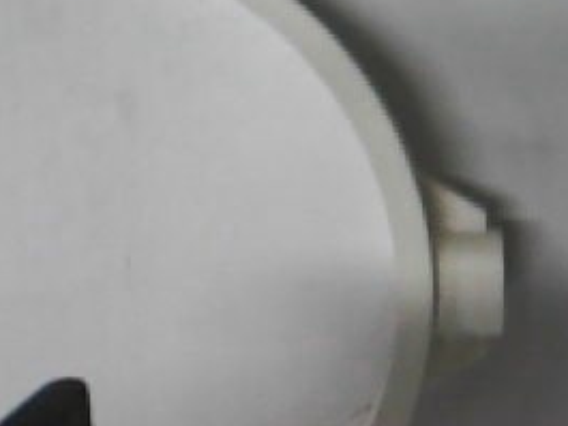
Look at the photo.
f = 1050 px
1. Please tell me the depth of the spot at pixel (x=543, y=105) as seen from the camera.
Roughly 7.4 inches.
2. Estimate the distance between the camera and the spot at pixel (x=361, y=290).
Roughly 7.7 inches.
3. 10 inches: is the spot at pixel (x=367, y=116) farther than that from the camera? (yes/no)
No.
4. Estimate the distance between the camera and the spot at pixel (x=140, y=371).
Roughly 7.9 inches.
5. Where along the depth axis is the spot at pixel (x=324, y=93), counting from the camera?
Roughly 7.6 inches.
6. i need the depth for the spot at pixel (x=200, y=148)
Roughly 7.7 inches.
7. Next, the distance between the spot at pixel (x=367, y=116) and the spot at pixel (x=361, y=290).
Roughly 1.5 inches.
